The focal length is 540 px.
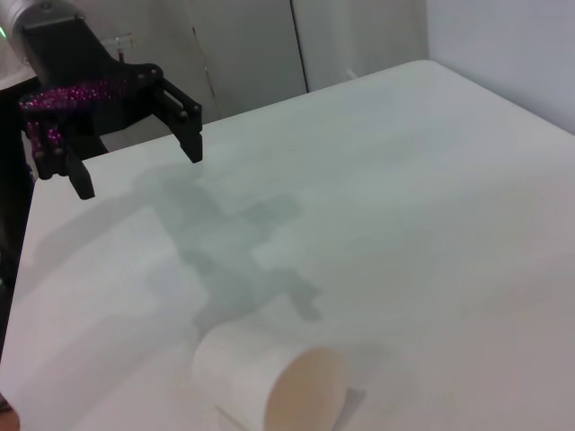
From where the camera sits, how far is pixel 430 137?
66.3 centimetres

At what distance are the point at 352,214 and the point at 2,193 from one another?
1254 millimetres

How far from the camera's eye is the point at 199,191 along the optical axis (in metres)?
0.65

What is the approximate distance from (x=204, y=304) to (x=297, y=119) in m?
0.36

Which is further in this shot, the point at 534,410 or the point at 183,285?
the point at 183,285

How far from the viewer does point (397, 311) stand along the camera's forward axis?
0.44m

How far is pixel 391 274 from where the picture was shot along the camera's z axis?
476 mm

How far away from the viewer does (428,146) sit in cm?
64.5

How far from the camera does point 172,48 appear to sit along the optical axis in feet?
6.40

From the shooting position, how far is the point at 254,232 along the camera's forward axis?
0.56 meters

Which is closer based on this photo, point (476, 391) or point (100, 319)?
point (476, 391)

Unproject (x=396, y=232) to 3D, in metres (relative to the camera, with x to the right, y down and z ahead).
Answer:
(0.099, 0.015, 0.524)

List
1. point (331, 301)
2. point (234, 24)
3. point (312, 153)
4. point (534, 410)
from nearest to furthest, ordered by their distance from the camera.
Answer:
point (534, 410) < point (331, 301) < point (312, 153) < point (234, 24)

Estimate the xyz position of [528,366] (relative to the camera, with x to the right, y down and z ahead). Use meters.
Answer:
(0.162, 0.103, 0.378)

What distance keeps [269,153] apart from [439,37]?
0.34 m

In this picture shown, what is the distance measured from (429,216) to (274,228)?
0.512 ft

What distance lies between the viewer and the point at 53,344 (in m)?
0.47

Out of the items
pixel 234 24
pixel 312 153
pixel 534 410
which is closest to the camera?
pixel 534 410

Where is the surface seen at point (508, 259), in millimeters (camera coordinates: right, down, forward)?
(184, 36, 469)

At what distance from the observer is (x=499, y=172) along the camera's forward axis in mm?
578

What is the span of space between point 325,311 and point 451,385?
118 mm

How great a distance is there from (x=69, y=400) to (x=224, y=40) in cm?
176.8
